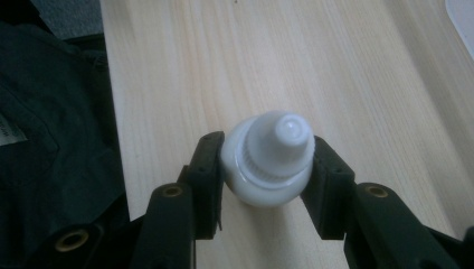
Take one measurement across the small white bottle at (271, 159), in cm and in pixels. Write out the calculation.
True size: about 3.1 cm
Edge pixels: (221, 159), (312, 159)
Size in pixels = 312 - 221 = 91 px
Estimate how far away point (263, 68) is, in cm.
14.4
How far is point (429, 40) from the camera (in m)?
0.15
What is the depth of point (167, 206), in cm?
6.3
